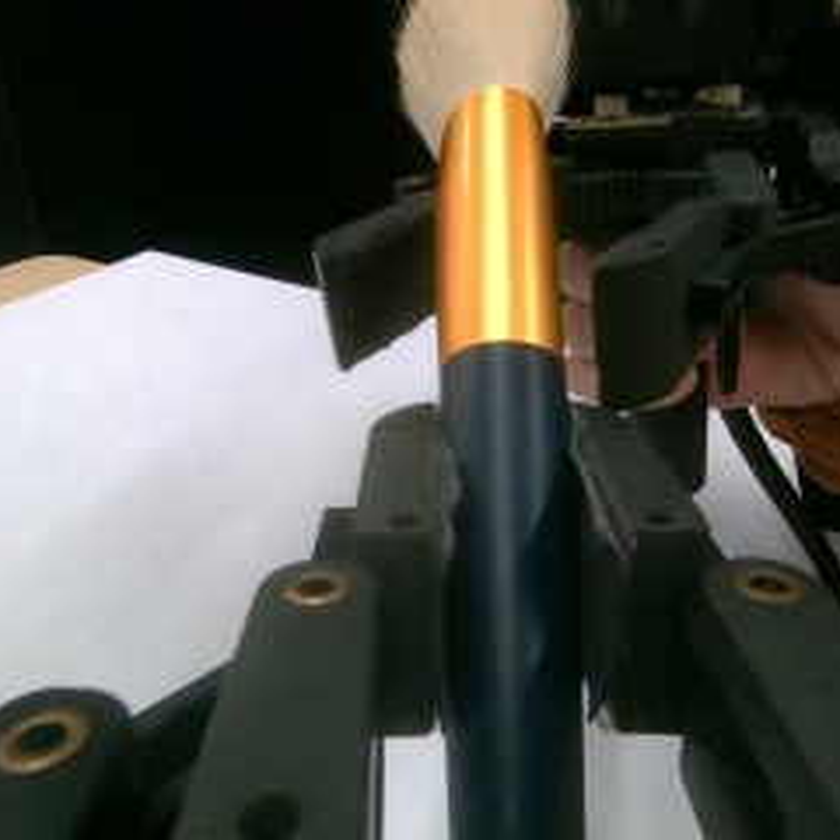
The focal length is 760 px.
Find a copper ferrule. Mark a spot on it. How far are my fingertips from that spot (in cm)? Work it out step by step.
Where the fingertips would meet: at (492, 470), depth: about 11.4 cm
Copper ferrule: at (495, 218), depth: about 9.4 cm
Forward = object depth - fingertip depth = 9.4 - 11.4 = -2.0 cm
Right of the fingertips: about -0.1 cm
Down from the fingertips: about -3.2 cm
Straight-line distance = sqrt(forward^2 + right^2 + down^2) = sqrt((-2.0)^2 + (-0.1)^2 + (-3.2)^2) = 3.8 cm
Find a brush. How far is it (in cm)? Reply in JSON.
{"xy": [481, 50], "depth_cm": 10.3}
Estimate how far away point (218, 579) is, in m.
0.292
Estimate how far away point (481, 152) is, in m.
0.099
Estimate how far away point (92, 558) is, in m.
0.292
